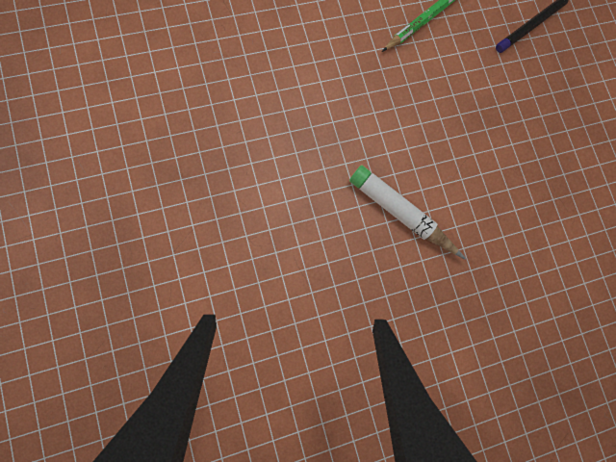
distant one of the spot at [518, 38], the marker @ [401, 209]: The spot at [518, 38].
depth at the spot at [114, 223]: 23.3 cm.
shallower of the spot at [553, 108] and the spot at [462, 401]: The spot at [462, 401].
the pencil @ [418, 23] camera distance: 27.1 cm.
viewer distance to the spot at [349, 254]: 24.6 cm.
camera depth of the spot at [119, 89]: 24.7 cm.
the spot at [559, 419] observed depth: 24.3 cm.
